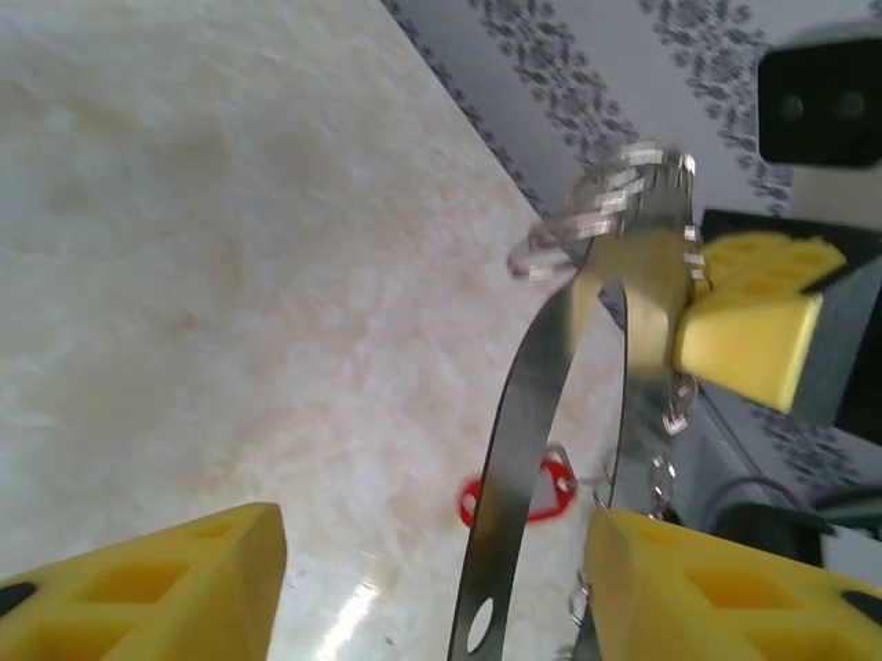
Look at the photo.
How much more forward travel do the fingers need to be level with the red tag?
295mm forward.
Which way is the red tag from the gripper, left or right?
Should be right.
